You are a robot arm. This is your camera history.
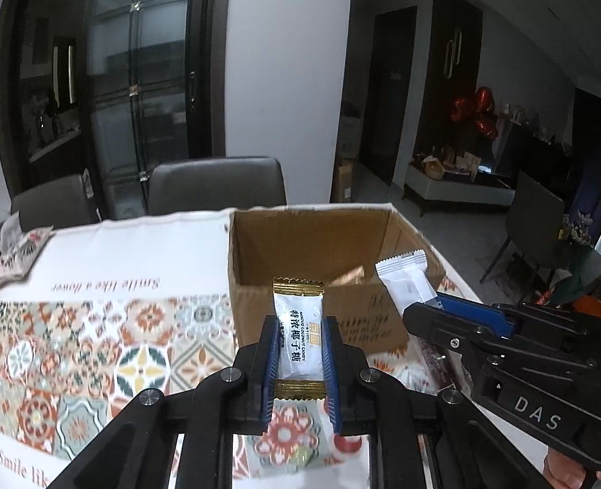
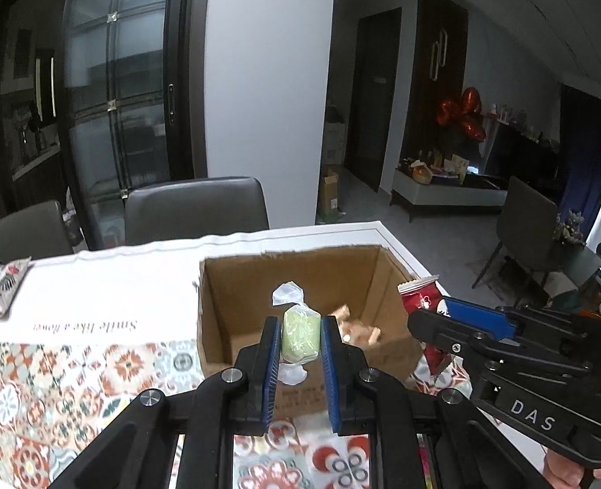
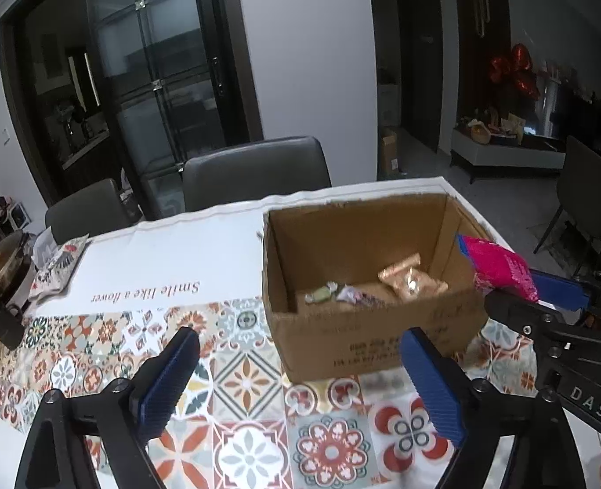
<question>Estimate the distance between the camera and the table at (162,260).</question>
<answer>50.7 centimeters</answer>
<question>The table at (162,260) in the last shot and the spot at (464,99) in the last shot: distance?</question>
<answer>260.3 centimeters</answer>
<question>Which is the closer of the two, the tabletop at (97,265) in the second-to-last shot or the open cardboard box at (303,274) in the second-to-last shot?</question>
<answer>the open cardboard box</answer>
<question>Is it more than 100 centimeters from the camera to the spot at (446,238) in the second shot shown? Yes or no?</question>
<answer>yes</answer>
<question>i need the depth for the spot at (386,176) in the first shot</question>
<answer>295.7 centimeters</answer>
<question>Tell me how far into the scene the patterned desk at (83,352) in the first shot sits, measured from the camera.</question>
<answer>29.1 centimeters</answer>
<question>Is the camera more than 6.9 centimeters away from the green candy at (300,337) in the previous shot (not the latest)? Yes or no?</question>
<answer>yes</answer>
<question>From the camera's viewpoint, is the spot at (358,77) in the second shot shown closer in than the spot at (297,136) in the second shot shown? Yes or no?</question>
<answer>no</answer>
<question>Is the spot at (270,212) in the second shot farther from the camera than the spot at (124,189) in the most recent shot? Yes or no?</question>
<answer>no</answer>
